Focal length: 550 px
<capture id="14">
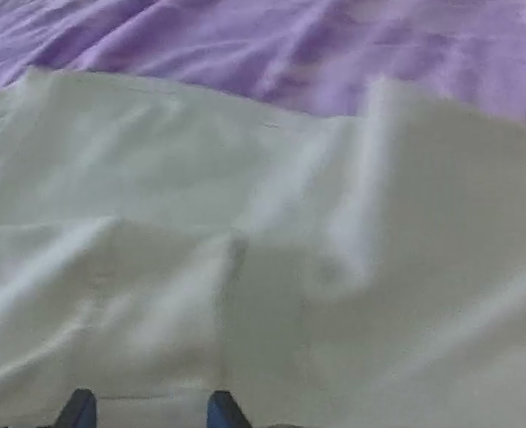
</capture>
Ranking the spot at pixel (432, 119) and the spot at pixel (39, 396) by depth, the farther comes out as the spot at pixel (432, 119).
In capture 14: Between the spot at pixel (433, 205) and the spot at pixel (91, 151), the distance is 17.7 centimetres.
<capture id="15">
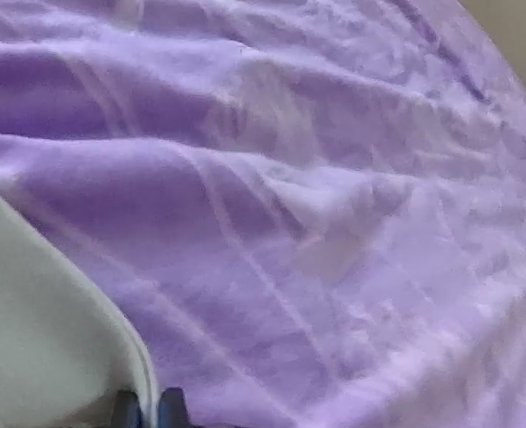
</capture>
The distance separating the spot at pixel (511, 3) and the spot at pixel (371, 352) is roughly 142.5 centimetres.
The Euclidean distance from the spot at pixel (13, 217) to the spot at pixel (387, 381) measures 17.8 centimetres.
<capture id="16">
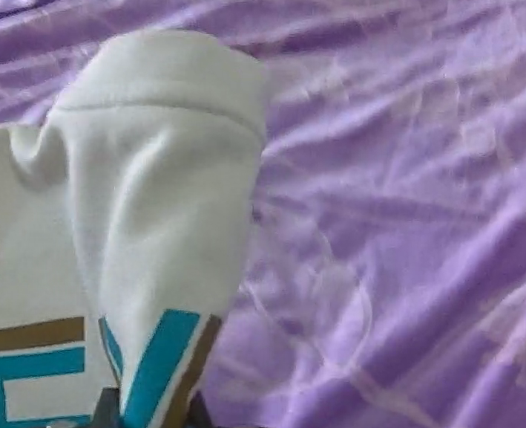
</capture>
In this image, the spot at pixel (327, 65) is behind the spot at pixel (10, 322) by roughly 33.6 centimetres.
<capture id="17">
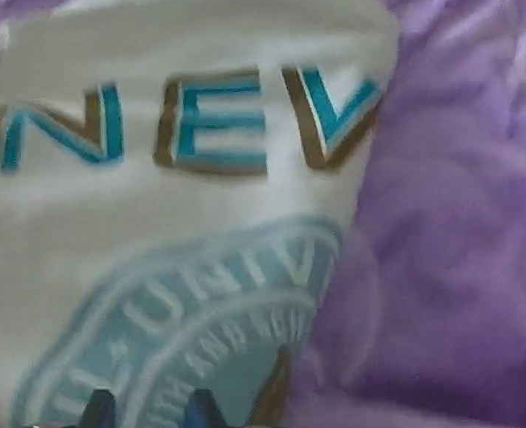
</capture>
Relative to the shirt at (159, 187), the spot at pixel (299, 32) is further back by 6.9 centimetres.
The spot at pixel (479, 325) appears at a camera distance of 22.0 centimetres.
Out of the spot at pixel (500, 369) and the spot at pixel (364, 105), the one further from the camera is the spot at pixel (364, 105).
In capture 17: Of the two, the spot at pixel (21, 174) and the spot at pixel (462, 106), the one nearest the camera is the spot at pixel (21, 174).
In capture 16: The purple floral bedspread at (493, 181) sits 38.7 centimetres from the camera.
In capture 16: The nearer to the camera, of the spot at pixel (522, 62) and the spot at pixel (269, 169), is the spot at pixel (269, 169).
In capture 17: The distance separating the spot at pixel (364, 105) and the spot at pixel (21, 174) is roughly 16.9 centimetres.
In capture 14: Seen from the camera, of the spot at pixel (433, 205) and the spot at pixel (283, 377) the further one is the spot at pixel (433, 205).
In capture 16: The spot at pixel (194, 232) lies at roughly 12.2 centimetres from the camera.
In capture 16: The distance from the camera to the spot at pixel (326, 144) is 41.1 centimetres.
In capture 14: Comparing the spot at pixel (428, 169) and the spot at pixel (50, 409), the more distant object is the spot at pixel (428, 169).
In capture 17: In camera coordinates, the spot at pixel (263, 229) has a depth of 22.4 centimetres.
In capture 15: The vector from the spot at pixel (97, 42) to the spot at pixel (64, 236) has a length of 9.9 centimetres.
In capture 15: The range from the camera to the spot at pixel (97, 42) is 22.7 centimetres.
